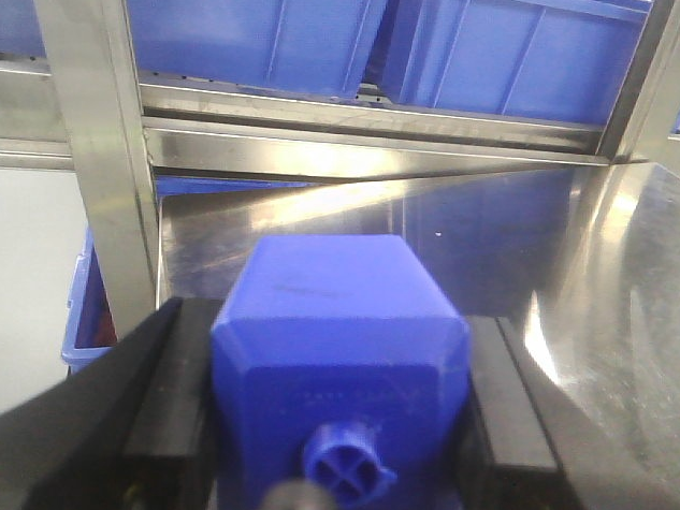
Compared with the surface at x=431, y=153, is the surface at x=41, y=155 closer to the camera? yes
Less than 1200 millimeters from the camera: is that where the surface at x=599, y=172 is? yes
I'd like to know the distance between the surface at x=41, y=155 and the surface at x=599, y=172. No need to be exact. 624 millimeters
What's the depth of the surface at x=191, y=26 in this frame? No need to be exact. 545 millimeters
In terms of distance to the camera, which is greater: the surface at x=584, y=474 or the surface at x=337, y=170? the surface at x=337, y=170
